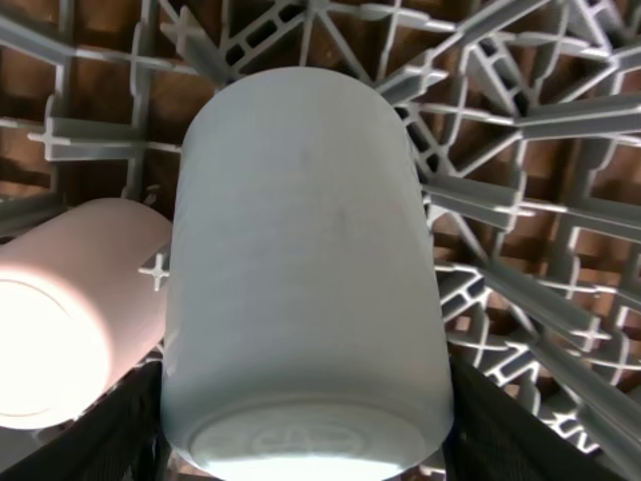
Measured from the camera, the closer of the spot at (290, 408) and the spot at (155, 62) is the spot at (290, 408).
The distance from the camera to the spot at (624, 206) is 19.7 cm.
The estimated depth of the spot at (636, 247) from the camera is 23.1 cm.
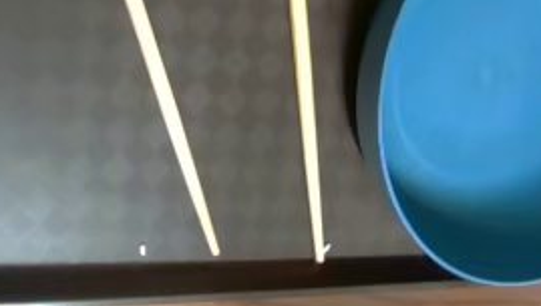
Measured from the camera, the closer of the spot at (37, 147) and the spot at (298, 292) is the spot at (37, 147).
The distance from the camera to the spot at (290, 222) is 34.2 cm.
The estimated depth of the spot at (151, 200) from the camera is 30.4 cm.
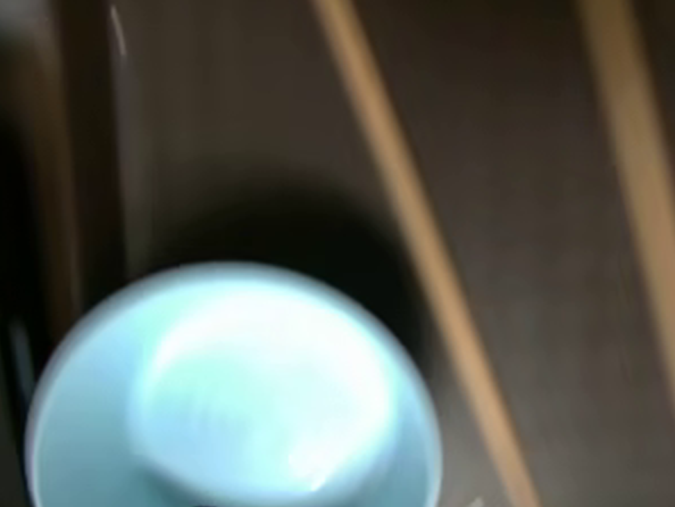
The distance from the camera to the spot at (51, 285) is 27.4 cm.
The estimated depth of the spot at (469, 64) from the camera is 25.3 cm.
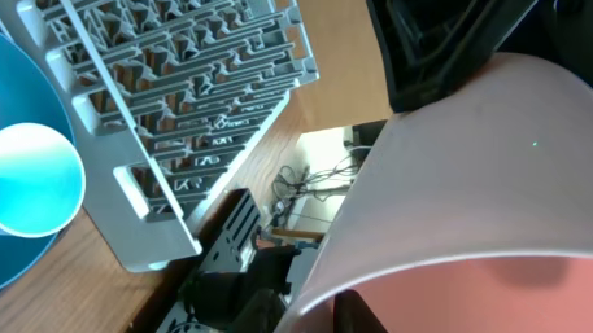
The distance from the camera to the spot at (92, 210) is 41.3 cm.
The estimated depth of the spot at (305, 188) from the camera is 311.1 cm.
